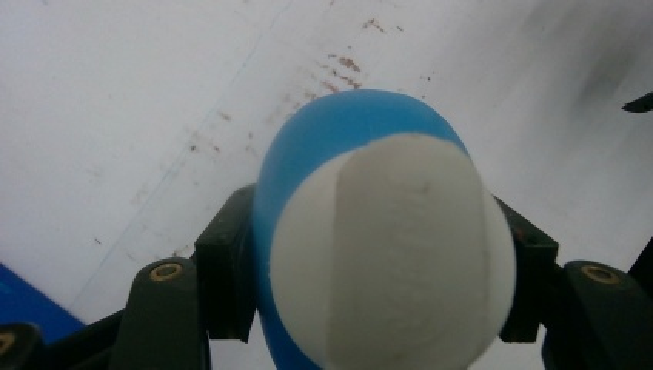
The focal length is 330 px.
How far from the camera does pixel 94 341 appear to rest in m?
0.06

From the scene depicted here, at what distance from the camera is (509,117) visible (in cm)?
22.8

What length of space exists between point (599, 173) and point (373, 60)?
0.17m

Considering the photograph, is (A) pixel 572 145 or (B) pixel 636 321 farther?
(A) pixel 572 145

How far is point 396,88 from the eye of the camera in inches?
9.03

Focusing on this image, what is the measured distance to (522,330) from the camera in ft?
0.25

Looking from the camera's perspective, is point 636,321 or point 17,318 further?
point 17,318

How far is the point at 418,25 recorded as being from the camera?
23.1cm

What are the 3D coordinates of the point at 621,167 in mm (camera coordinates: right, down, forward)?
(202, -12, 226)

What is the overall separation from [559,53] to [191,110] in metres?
0.26

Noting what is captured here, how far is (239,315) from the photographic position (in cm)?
7.2

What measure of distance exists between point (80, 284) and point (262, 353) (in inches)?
5.31

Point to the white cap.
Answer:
(393, 255)

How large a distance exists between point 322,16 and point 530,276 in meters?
0.22

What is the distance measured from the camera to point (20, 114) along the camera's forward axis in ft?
0.77

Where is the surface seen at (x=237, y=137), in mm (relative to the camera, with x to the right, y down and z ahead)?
(-60, -32, 230)

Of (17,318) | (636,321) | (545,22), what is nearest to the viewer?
(636,321)

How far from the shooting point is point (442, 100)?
228 millimetres
